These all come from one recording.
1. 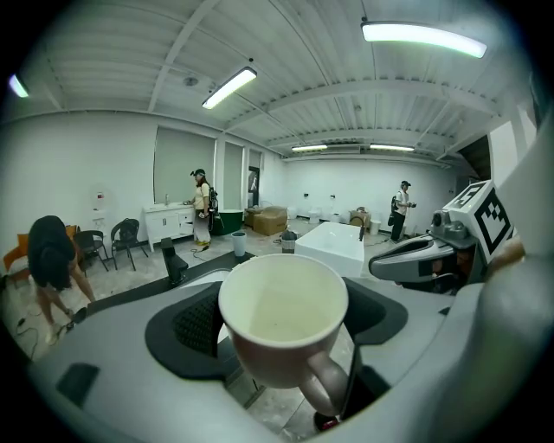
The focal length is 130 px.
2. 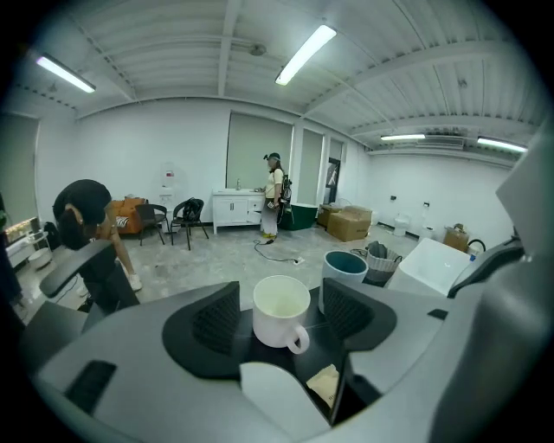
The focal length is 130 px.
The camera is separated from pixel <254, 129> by 2.53 m.
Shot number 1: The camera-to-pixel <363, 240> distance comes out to 1.52 m.
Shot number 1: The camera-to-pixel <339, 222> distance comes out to 4.29 m.
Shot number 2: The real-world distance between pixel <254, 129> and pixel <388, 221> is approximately 4.72 m.
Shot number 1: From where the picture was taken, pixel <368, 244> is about 2.87 m away.
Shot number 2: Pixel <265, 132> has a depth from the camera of 2.65 m.
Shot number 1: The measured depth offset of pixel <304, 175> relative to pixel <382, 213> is 1.42 m.
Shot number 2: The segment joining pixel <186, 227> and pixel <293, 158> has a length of 2.68 m.
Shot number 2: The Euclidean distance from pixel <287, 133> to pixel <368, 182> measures 3.42 m.
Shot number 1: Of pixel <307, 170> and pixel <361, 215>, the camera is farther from pixel <307, 170>.
